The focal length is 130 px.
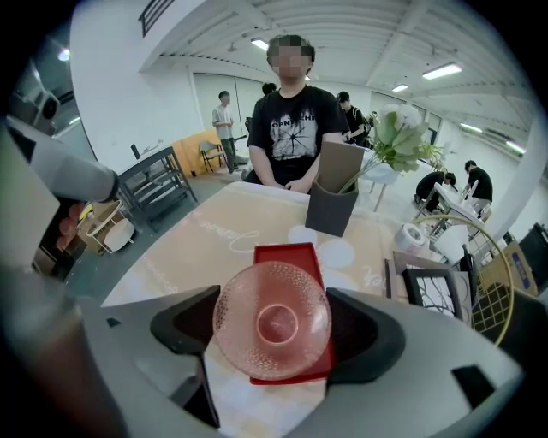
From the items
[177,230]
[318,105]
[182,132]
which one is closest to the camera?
[177,230]

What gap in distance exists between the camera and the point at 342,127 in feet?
1.53

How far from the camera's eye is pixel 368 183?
1.96 metres

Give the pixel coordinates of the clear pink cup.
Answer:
(271,295)

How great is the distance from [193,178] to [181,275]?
9.358 ft

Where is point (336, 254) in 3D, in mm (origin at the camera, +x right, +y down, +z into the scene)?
(113, 57, 217)

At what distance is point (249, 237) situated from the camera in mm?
259

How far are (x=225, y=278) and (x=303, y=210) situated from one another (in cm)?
22.7

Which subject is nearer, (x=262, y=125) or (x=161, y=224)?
(x=262, y=125)

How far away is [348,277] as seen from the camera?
0.18 m

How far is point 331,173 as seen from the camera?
0.23 meters

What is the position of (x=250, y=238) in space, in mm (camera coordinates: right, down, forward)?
(-49, 31, 257)

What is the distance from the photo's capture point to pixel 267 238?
254 mm

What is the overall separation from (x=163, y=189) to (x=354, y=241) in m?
2.04

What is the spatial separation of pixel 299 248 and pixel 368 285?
133 millimetres

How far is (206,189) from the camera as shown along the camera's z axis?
1.94 metres

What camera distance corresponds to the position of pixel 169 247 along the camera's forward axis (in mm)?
244

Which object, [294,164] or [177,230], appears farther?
[294,164]
